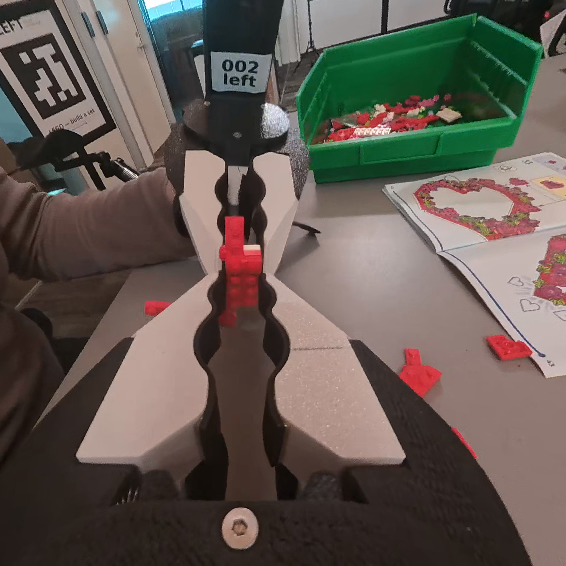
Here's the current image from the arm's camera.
**Give the depth of the point at (167, 165) relative to the camera. Use millimeters. Answer in JSON.**
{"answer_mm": 194}

**Give the depth of the point at (507, 74) relative to the camera. Use millimeters. Answer in JSON.**
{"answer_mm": 370}

**Give the depth of the point at (365, 171) relative to the camera. Use millimeters. Answer in JSON.**
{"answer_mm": 405}

**Give the depth of the point at (531, 247) relative to the camera. Use millimeters. Answer in JSON.**
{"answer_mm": 270}

